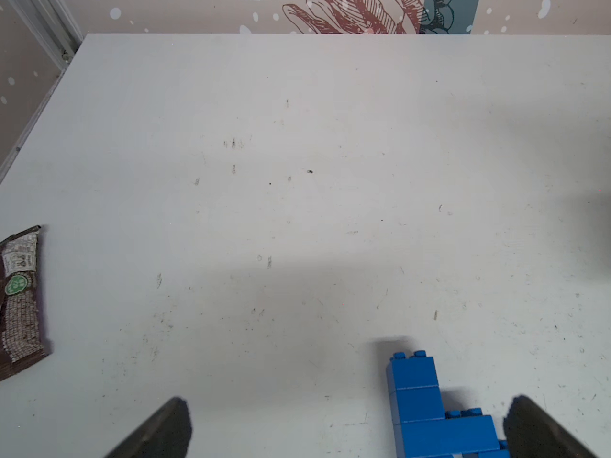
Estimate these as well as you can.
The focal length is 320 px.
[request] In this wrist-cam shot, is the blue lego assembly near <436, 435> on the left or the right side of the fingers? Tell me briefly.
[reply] Right, as far as I can tell.
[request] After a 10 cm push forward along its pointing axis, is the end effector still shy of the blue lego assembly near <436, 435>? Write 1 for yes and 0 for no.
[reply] 0
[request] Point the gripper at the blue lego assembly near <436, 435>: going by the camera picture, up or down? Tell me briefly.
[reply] Down, in the camera frame.
